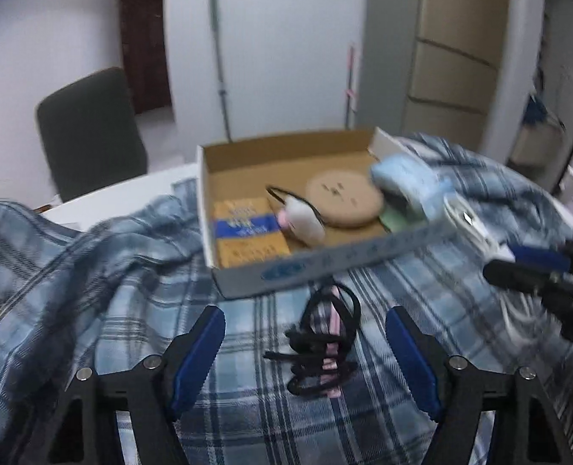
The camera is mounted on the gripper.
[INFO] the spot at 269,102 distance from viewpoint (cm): 121.2
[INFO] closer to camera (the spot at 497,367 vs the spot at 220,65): spot at 497,367
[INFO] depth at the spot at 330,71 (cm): 115.2
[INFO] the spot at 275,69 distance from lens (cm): 109.6
